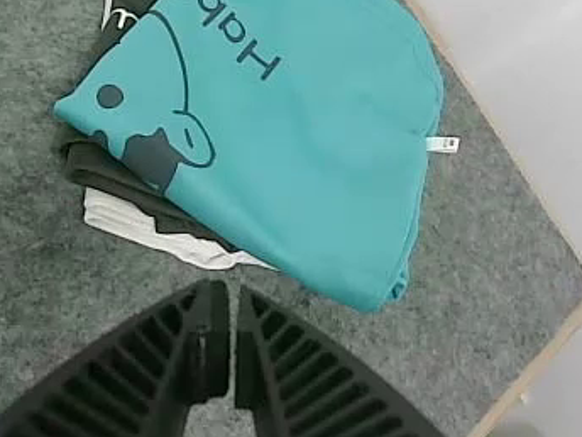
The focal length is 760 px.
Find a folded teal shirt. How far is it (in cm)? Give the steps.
Position in the image: (281, 102)
Edge pixels: (154, 5), (419, 197)
Span in pixels = sqrt((419 - 154)^2 + (197 - 5)^2) = 327 px
Physical span ≈ 13.9 cm
Depth = focal length * physical span / span in pixels = 760 * 13.9 / 327 = 32.3 cm
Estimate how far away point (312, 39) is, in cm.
34.6
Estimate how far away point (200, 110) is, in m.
0.305
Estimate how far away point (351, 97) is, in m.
0.339
